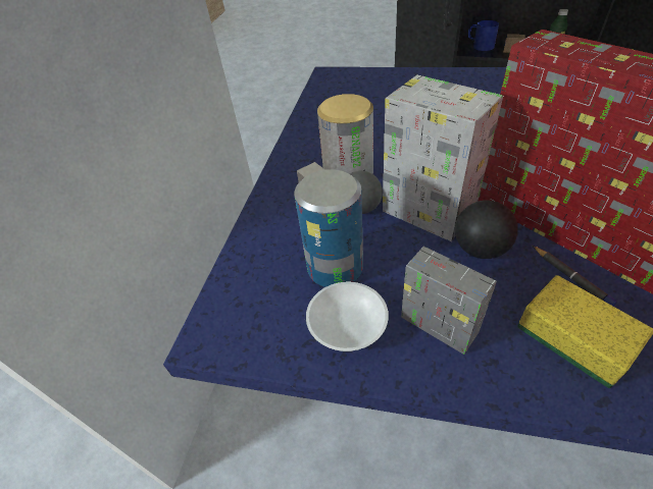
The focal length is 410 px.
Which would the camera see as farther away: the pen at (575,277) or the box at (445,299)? pen
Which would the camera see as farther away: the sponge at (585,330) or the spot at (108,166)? spot at (108,166)
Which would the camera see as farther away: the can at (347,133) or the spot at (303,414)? spot at (303,414)
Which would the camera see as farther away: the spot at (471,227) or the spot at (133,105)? spot at (133,105)
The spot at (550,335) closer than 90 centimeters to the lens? Yes
